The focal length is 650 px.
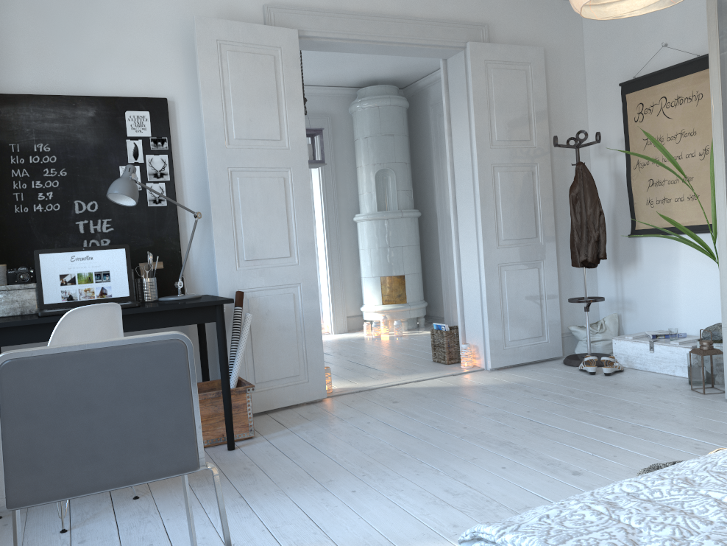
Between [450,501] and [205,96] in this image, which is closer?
[450,501]

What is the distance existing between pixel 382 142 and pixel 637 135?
308cm

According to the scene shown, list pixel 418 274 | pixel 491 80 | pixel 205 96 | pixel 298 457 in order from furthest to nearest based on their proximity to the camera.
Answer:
pixel 418 274 → pixel 491 80 → pixel 205 96 → pixel 298 457

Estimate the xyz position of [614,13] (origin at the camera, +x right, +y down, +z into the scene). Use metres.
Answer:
(0.77, -0.79, 2.01)

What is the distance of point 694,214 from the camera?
14.3 ft

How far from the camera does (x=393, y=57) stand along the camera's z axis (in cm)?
650

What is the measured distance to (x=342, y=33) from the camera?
426 cm

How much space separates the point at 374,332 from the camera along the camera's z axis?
6908 mm

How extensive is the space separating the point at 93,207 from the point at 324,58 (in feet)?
11.2

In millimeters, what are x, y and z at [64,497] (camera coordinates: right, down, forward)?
(-691, 518, 1498)

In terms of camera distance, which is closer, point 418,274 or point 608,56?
point 608,56

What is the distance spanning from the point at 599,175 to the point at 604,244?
2.64 ft

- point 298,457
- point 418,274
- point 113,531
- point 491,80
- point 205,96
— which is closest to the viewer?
point 113,531

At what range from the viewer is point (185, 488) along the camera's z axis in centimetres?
201

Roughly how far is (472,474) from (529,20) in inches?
143

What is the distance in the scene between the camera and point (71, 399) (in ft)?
4.75

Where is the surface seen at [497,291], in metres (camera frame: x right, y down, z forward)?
(0.97, 0.13, 4.72)

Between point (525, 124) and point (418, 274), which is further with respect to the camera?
point (418, 274)

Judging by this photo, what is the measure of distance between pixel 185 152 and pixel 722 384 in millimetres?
3342

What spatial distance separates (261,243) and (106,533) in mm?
1967

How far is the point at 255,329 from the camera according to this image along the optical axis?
3.91m

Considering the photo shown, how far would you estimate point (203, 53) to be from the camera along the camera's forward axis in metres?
3.75

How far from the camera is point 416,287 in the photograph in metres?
7.31
